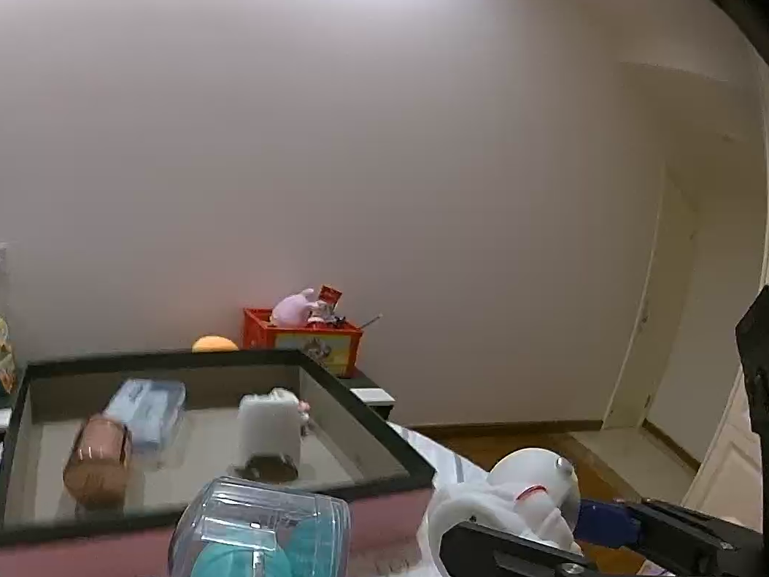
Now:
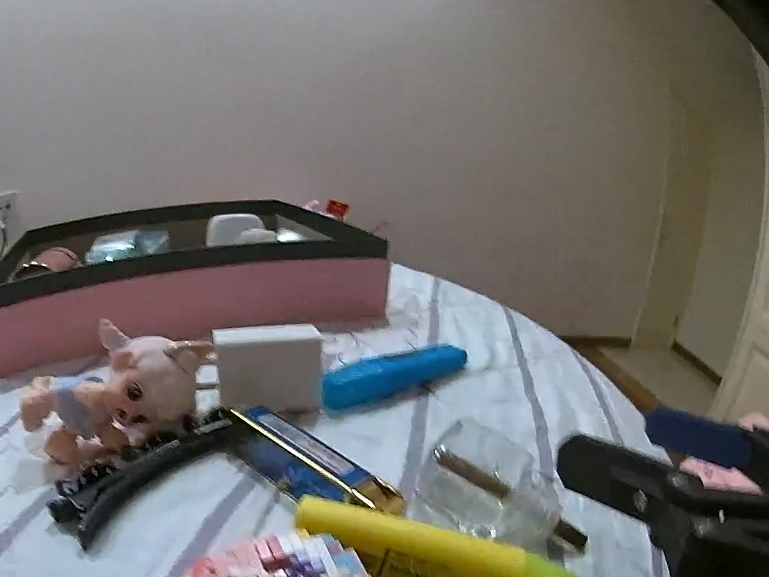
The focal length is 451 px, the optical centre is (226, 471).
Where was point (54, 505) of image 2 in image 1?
out of view
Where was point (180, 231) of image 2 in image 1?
[197, 379]
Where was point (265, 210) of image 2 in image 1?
[288, 360]
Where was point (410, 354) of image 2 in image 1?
out of view
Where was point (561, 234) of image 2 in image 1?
[545, 323]
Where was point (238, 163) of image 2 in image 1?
[236, 241]
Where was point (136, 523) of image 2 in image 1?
out of view
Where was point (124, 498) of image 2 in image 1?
out of view
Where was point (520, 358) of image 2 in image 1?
out of view
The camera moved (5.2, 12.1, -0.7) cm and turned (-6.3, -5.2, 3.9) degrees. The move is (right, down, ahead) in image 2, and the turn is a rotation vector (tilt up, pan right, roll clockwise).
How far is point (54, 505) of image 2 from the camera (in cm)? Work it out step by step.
Same point in image 1: out of view, so can't triangulate
Depth ≈ 15.6 cm
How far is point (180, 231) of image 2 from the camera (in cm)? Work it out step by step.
Same point in image 1: (197, 379)
Lens distortion: too large to triangulate
Depth ≈ 43.4 cm
